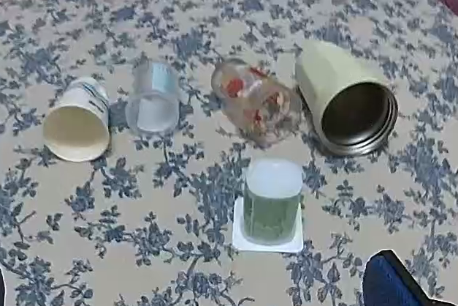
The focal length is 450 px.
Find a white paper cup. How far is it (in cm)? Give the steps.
Location: (77, 121)
Opposite edges: (75, 79), (75, 161)
Size in the image = 161 − 79 = 82 px
Actual size ≈ 9.1 cm
Depth = focal length × actual size / size in the image = 450 × 9.1 / 82 = 49.9 cm
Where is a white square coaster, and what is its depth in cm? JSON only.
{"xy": [244, 243], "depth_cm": 38.3}
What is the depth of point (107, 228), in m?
0.403
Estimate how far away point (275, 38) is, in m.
0.690
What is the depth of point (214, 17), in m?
0.752
